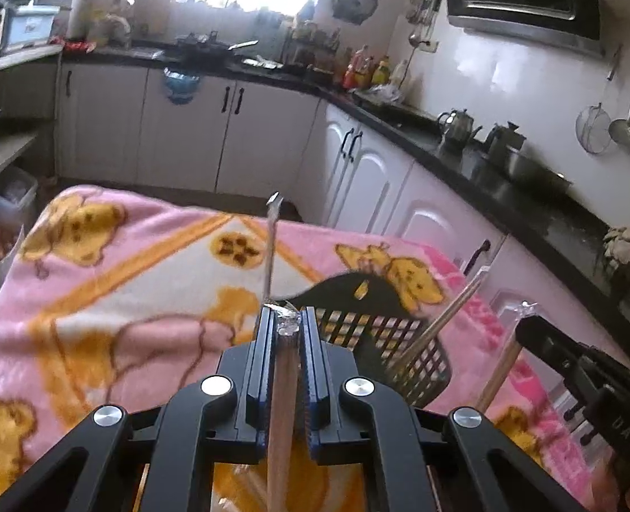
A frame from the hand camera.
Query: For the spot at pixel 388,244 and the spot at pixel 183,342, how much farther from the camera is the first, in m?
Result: 0.362 m
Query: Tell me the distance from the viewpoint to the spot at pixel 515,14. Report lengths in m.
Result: 0.964 m
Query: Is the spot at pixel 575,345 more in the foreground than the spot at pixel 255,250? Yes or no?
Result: yes
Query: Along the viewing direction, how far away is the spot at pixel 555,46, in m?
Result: 0.905 m
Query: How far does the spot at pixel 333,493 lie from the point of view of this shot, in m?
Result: 0.272 m
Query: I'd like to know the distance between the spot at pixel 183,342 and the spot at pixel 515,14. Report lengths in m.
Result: 1.539 m
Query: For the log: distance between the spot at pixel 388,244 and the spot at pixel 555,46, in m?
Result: 1.097 m
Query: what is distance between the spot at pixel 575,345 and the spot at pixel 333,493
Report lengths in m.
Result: 0.243 m
